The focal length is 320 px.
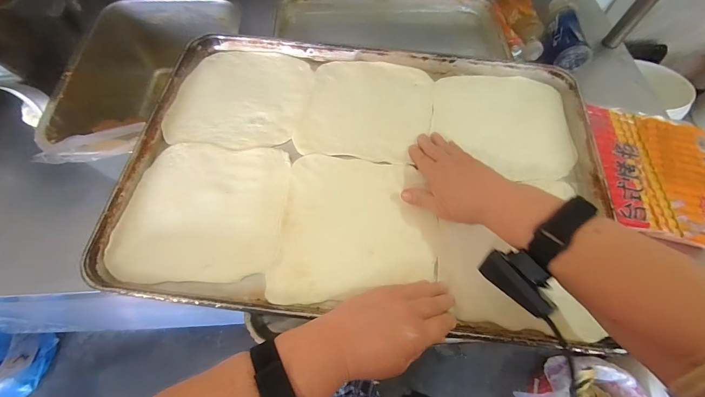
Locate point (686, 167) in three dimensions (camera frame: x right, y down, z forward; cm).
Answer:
(60.9, -5.7, 58.0)

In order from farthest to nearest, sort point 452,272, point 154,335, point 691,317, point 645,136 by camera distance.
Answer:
point 154,335 > point 645,136 > point 452,272 > point 691,317

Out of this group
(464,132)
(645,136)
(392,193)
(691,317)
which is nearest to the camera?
(691,317)

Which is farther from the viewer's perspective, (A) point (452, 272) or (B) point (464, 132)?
(B) point (464, 132)

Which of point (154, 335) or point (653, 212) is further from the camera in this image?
point (154, 335)

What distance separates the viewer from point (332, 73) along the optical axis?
502 millimetres

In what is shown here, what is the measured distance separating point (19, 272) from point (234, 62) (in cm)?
86.3

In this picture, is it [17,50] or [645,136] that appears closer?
[17,50]

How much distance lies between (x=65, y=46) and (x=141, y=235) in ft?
1.484

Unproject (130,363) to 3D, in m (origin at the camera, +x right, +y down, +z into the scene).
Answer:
(-0.792, 0.586, 1.132)

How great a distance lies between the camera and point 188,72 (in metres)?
0.489

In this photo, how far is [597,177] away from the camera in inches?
16.00

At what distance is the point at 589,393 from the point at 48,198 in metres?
1.702

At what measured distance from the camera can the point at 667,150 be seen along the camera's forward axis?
60.0 centimetres

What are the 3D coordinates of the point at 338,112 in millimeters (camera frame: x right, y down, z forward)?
(-20, -127, 472)

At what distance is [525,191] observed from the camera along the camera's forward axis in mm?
301

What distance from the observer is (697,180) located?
567mm

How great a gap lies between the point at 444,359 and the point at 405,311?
1088 millimetres

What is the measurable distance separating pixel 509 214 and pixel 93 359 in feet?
4.978

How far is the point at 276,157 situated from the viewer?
0.434 meters

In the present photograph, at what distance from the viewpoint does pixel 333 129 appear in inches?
18.00

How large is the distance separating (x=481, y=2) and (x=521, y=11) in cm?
20.5

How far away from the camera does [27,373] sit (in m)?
1.091
